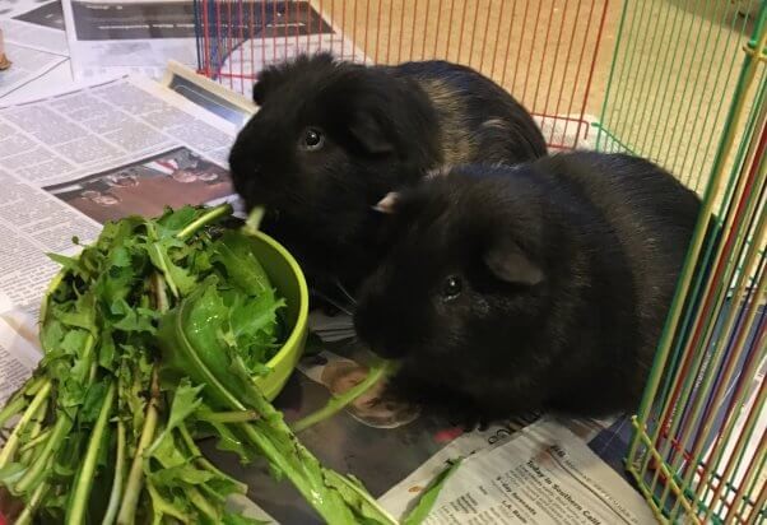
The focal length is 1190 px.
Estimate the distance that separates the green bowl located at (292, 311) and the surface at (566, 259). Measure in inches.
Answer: 6.3
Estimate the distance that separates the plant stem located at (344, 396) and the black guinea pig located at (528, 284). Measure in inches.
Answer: 4.6
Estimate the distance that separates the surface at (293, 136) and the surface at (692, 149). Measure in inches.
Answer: 17.1
